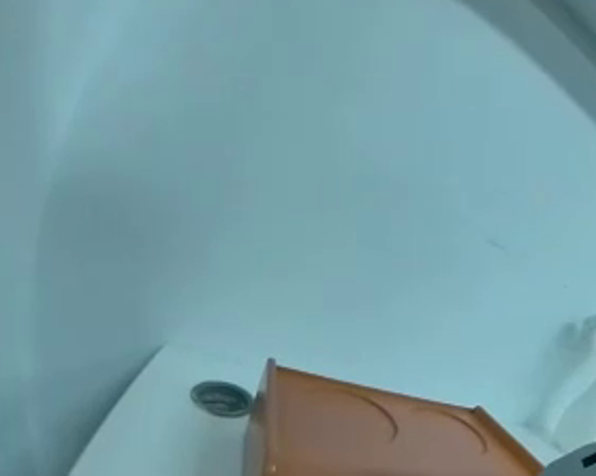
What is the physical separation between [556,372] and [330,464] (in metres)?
0.59

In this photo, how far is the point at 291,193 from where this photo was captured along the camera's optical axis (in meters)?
0.44

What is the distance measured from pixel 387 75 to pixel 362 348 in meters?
0.39

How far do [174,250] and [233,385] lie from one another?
185 millimetres

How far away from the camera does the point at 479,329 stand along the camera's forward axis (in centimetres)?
45.9

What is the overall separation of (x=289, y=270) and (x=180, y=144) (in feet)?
0.68

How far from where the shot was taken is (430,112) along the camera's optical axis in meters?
0.44

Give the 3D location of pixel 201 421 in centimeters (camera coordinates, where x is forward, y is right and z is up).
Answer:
(30.8, -10.9, -17.5)

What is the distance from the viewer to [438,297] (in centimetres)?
45.4

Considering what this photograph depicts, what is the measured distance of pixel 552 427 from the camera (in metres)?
0.43

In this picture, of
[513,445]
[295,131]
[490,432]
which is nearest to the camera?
[513,445]

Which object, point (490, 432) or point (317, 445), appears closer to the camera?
point (317, 445)

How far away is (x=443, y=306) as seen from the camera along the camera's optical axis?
45.6cm

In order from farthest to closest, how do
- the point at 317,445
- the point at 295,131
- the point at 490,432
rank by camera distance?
1. the point at 295,131
2. the point at 490,432
3. the point at 317,445

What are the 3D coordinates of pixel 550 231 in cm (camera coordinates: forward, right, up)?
(45.3, 41.9, 3.9)

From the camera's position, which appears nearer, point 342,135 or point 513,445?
point 513,445

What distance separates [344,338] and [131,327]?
29.6cm

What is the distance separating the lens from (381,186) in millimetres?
444

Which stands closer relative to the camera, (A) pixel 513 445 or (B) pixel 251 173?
(A) pixel 513 445

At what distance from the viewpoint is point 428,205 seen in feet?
1.47

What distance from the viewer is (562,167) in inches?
17.64

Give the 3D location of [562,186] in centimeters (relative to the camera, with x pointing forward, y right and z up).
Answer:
(45.0, 43.5, 12.2)

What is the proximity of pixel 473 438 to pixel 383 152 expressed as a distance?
1.233 feet
